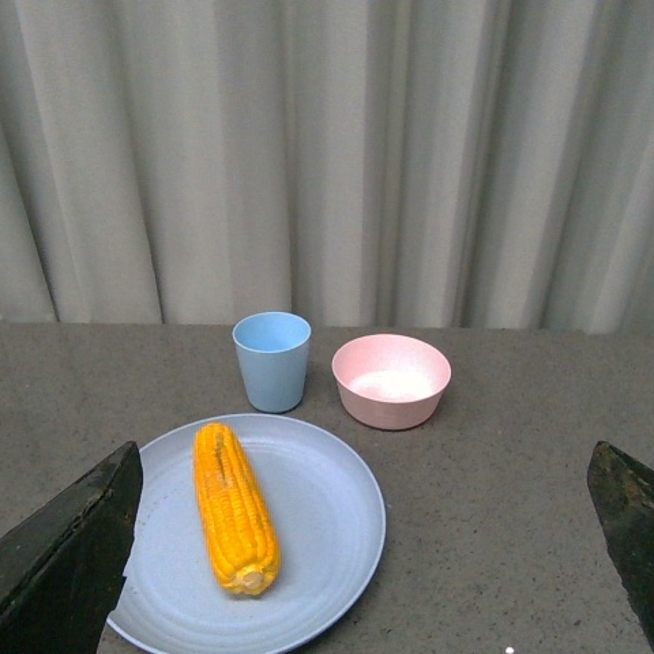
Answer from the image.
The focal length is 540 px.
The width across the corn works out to 0.05 metres.
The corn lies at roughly 0.37 metres from the camera.
